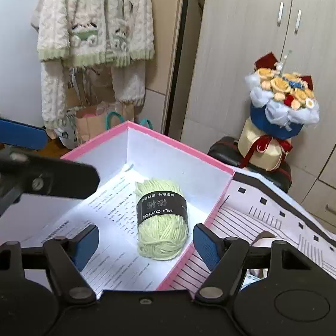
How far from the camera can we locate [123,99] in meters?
1.18

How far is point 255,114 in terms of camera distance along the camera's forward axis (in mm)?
661

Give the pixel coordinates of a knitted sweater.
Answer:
(94, 29)

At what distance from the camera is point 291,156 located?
88.6 cm

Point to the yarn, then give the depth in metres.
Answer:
[161,218], 0.278 metres

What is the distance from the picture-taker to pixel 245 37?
29.21 inches

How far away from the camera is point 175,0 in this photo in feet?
2.83

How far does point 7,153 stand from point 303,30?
3.121ft

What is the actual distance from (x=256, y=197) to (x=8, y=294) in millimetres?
477

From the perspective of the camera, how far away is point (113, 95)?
1272 mm

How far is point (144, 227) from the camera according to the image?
0.909 feet

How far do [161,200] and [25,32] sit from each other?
140.6cm

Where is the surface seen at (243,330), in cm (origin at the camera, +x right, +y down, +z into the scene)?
(1.9, 3.8, 4.0)

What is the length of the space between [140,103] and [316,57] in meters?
0.96

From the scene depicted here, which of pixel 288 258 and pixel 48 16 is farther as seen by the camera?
pixel 48 16

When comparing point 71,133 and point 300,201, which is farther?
point 71,133

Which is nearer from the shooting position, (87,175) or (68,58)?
(87,175)

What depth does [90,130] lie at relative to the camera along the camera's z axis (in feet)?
3.49

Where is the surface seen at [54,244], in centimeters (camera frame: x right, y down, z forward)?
(-4.8, 3.2, 8.1)
